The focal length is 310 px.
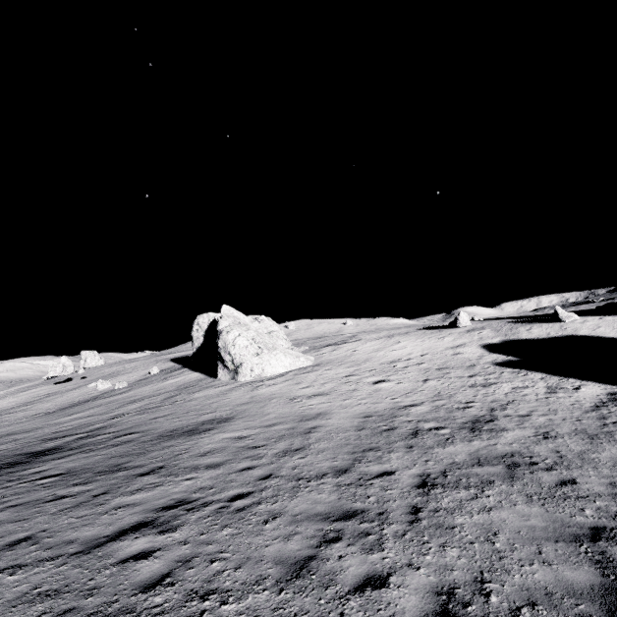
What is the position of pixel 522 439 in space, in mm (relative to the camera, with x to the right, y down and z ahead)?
(7073, 4395, 10326)

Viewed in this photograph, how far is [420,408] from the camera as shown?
15067 mm

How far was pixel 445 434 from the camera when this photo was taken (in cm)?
1124

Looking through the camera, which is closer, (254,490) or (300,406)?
(254,490)

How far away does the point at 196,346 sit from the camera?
40.4 meters

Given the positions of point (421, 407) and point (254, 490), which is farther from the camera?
point (421, 407)

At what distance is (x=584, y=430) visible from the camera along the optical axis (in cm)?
1080

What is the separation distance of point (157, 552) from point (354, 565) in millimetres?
3538

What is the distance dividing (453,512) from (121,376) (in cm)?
5568

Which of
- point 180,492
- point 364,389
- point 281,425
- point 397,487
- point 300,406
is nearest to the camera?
point 397,487

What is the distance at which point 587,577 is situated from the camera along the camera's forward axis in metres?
4.30

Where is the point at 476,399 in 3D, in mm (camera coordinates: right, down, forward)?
(8533, 4684, 15831)

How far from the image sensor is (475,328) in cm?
3399

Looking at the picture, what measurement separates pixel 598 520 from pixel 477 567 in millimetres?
2953

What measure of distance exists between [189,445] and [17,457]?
9171 mm

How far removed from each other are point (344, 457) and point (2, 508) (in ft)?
31.4

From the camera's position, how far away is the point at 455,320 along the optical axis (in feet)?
116

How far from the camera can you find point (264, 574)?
15.8 ft

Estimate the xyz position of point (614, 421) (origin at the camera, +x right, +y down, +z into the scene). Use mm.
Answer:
(11316, 4255, 11520)

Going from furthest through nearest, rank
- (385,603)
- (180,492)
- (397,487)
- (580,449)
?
1. (580,449)
2. (180,492)
3. (397,487)
4. (385,603)

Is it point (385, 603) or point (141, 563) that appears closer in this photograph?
point (385, 603)

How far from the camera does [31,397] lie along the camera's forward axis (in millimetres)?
49594

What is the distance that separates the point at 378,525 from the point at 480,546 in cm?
174
